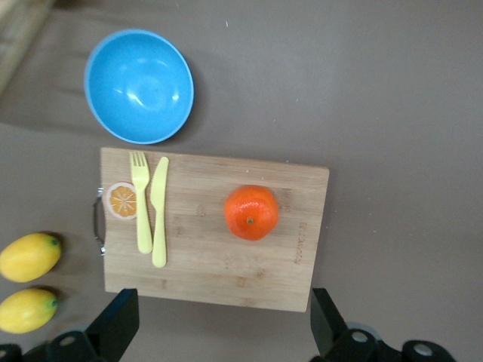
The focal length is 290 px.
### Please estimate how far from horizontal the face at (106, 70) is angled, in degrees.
53

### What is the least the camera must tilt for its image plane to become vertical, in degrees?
77

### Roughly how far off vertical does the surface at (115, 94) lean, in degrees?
47

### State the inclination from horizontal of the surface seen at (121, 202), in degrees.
3

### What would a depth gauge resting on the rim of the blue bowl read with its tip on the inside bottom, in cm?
4.2

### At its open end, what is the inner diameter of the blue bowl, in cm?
12.4

